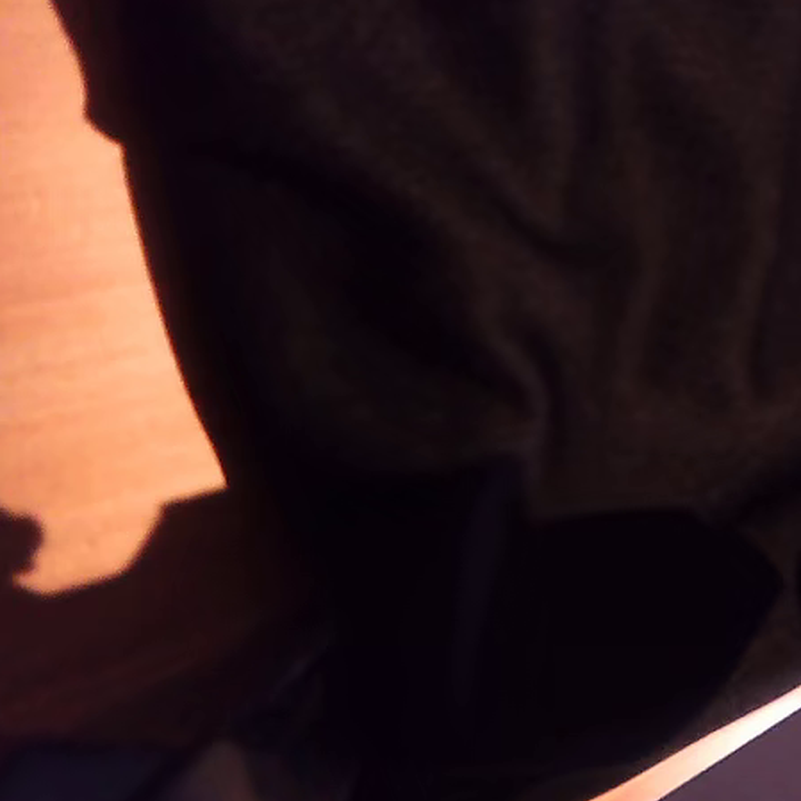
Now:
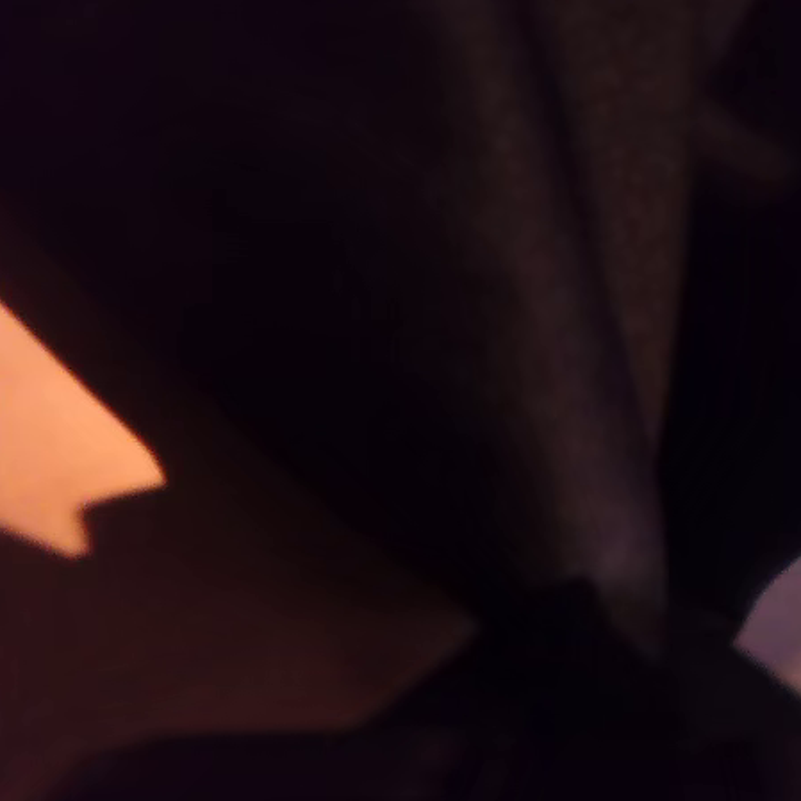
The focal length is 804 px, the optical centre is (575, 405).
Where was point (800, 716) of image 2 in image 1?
on the gripper
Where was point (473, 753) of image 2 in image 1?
on the gripper
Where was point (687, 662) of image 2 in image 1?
on the gripper
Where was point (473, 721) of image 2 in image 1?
on the gripper
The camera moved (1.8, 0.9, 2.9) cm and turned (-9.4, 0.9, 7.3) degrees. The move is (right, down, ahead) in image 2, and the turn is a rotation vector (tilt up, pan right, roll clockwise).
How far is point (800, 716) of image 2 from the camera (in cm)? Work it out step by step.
Match in image 1: it moves with the camera, so can't triangulate
Estimated depth ≈ 8.1 cm
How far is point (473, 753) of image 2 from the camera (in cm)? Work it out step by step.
Match in image 1: it moves with the camera, so can't triangulate
Estimated depth ≈ 7.1 cm
